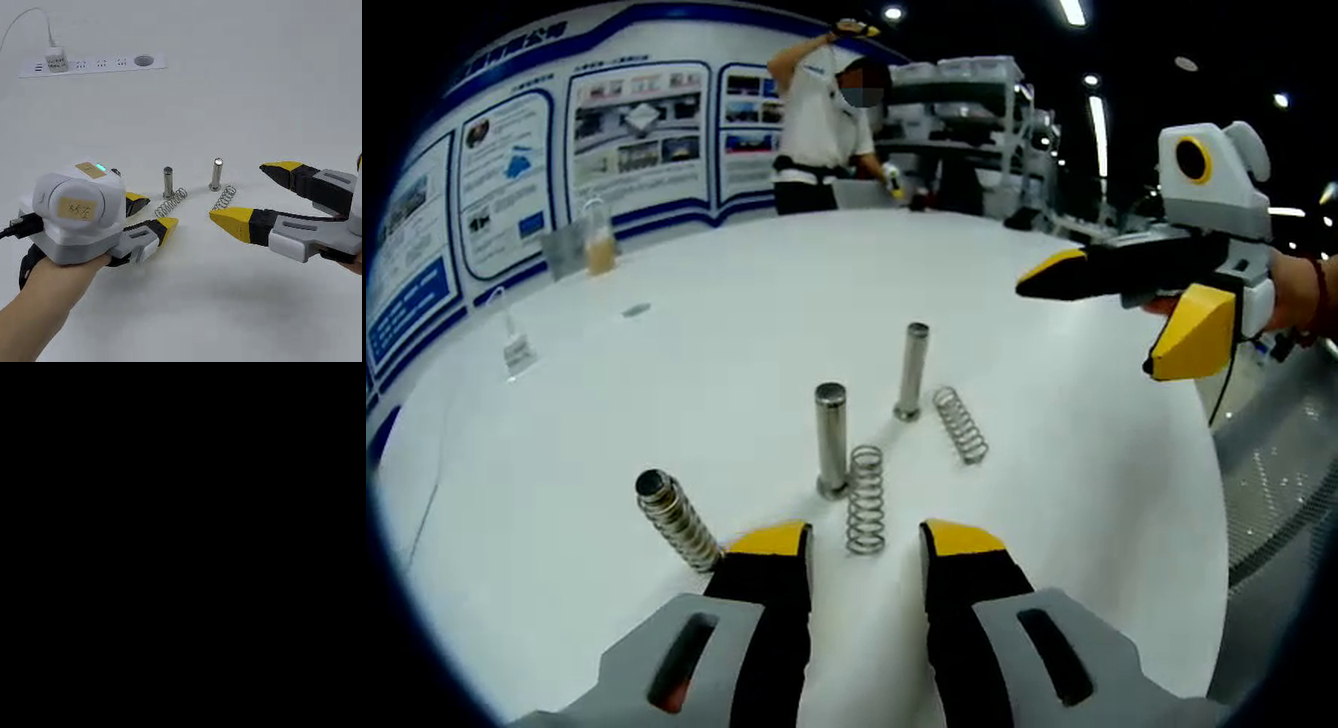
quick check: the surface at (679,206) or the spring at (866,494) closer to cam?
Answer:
the spring at (866,494)
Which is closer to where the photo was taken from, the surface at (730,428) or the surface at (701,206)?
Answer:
the surface at (730,428)
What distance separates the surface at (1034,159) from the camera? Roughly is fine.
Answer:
about 236 centimeters
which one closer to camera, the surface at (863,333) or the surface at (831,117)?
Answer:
the surface at (863,333)
